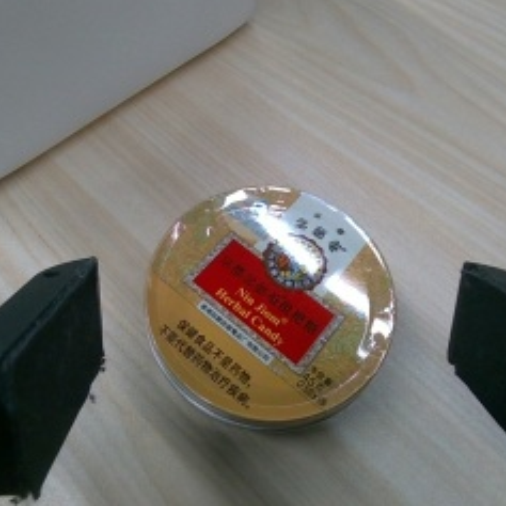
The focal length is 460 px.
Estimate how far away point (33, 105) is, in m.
0.149
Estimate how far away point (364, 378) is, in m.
0.115
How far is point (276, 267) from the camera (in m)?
0.128
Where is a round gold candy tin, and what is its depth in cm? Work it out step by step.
Location: (270, 295)
Endpoints: (148, 307), (393, 307)
Apparent size = 393 − 148 = 245 px
Real size ≈ 6.5 cm
Depth = focal length × real size ÷ apparent size = 460 × 6.5 ÷ 245 = 12.2 cm
